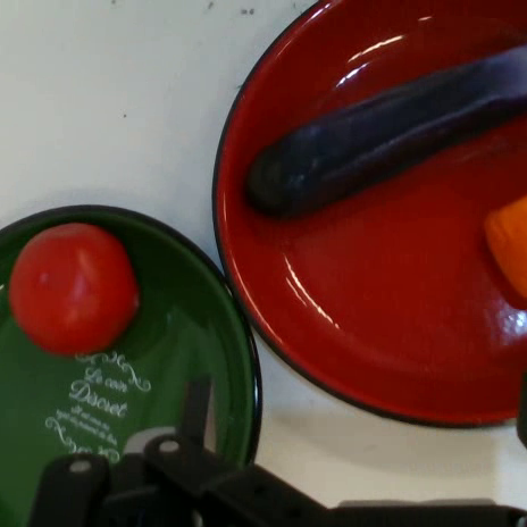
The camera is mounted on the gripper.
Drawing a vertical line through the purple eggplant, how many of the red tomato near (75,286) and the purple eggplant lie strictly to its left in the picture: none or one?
one

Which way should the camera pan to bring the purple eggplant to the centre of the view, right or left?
right

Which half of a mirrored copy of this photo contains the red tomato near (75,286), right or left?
right

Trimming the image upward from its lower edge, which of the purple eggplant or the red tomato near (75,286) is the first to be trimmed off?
the red tomato

